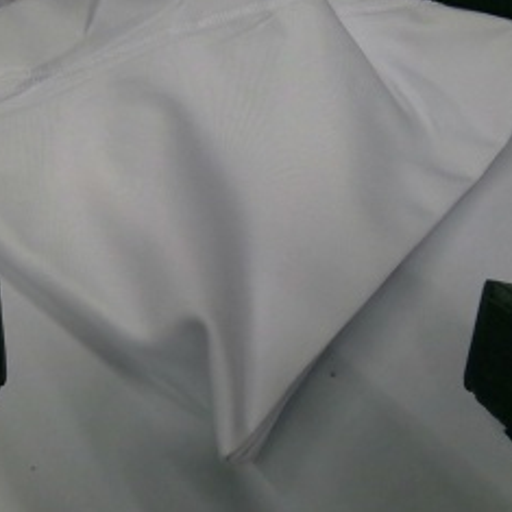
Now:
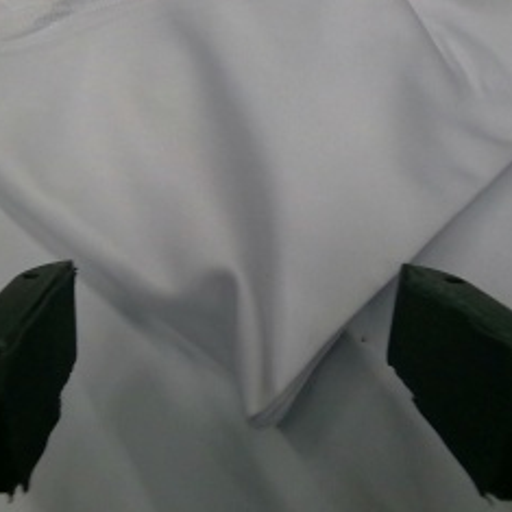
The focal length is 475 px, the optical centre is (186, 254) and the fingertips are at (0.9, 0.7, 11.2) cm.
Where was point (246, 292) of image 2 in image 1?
[216, 338]
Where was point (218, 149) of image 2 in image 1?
[189, 198]
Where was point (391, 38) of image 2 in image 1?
[346, 82]
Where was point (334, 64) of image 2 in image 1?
[295, 110]
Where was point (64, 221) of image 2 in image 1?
[46, 274]
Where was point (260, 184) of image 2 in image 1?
[229, 230]
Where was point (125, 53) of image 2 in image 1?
[100, 111]
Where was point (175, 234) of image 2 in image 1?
[150, 283]
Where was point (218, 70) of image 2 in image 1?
[187, 123]
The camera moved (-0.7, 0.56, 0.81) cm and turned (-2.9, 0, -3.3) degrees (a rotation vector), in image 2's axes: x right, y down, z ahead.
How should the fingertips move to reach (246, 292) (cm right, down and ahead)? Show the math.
Same point in image 1: (216, 338)
Lens distortion: small
With the camera's turn undone = (216, 338) rotated by (2.9, 0, 3.3) degrees = (212, 315)
Shift in x = 212 - 246 = -34 px
Pixels from centre = 212 - 186 = 26 px
Depth = (focal length * move right - pixels from centre * move ahead) / shift = (475 * (-0.7) - 26 * 0.81) / (-34) = (-332.5 - 21.06) / (-34) = -353.56 / (-34) = 10.4 cm
Right of the camera = (x - centre x) * depth / focal length = (246 - 186) * 10.4 / 475 = 1.3 cm
Down from the camera = (y - centre y) * depth / focal length = (292 - 254) * 10.4 / 475 = 0.8 cm
From the fingertips = (right, down, depth) - fingertips = (1.3, 0.8, 10.4) - (0.9, 0.7, 11.2) = (0.4, 0.1, -0.8) cm
If I closed now, would that point be between the fingertips? yes
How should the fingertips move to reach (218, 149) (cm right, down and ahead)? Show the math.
Same point in image 1: (189, 198)
Lens distortion: small
With the camera's turn undone = (189, 198) rotated by (2.9, 0, 3.3) degrees = (193, 174)
Shift in x = 193 - 218 = -25 px
Pixels from centre = 193 - 186 = 7 px
Depth = (focal length * move right - pixels from centre * move ahead) / shift = (475 * (-0.7) - 7 * 0.81) / (-25) = (-332.5 - 5.67) / (-25) = -338.17 / (-25) = 13.5 cm
Right of the camera = (x - centre x) * depth / focal length = (218 - 186) * 13.5 / 475 = 0.9 cm
Down from the camera = (y - centre y) * depth / focal length = (149 - 254) * 13.5 / 475 = -3.0 cm
From the fingertips = (right, down, depth) - fingertips = (0.9, -3.0, 13.5) - (0.9, 0.7, 11.2) = (0.0, -3.7, 2.3) cm
If I closed now, would that point be between the fingertips? no
